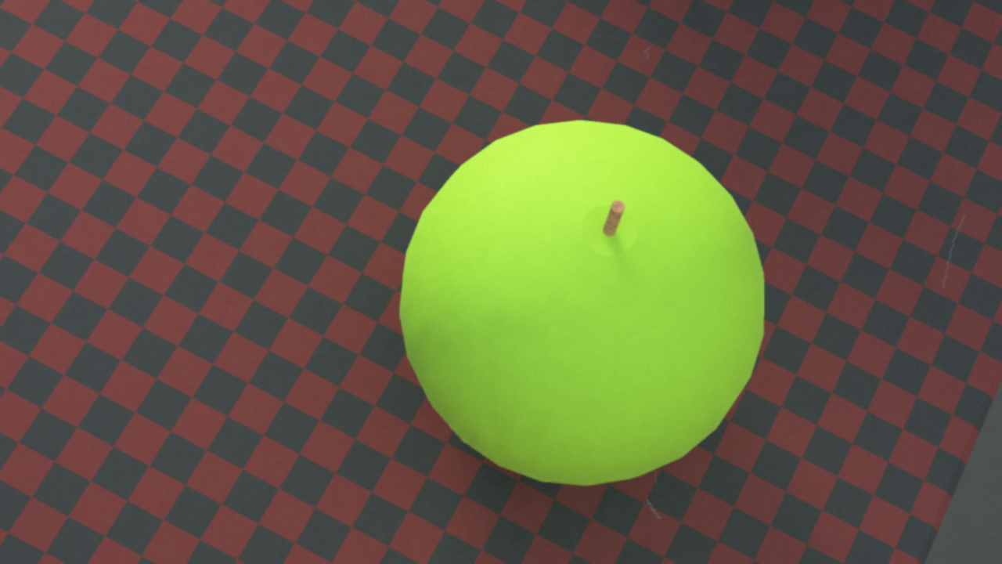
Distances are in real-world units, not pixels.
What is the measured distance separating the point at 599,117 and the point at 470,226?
90 millimetres

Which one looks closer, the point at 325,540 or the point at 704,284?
the point at 704,284

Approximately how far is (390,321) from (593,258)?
76 millimetres

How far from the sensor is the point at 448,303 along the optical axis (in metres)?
0.36

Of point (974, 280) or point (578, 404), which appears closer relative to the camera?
point (578, 404)

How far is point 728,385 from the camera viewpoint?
1.199 ft

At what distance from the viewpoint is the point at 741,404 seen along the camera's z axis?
41.6 cm

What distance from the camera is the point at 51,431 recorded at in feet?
1.30

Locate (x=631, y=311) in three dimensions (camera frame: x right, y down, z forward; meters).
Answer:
(0.024, 0.005, 0.350)

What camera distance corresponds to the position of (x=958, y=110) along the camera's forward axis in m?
0.45

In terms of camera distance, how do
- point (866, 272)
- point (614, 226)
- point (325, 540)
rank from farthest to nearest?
point (866, 272)
point (325, 540)
point (614, 226)

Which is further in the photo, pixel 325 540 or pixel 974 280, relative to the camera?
pixel 974 280

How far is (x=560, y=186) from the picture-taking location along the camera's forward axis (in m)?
0.36

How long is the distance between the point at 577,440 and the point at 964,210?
0.435 feet

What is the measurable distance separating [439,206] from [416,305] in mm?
20

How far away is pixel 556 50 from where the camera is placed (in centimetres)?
44.7

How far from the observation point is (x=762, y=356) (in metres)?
0.42

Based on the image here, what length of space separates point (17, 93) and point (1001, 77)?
23.0 cm

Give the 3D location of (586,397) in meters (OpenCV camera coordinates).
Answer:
(0.016, 0.021, 0.352)

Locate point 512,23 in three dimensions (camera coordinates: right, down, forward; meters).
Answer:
(0.003, -0.060, 0.448)

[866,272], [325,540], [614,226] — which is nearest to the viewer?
[614,226]

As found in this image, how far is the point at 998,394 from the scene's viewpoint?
4.083ft

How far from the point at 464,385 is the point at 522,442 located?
0.01 m
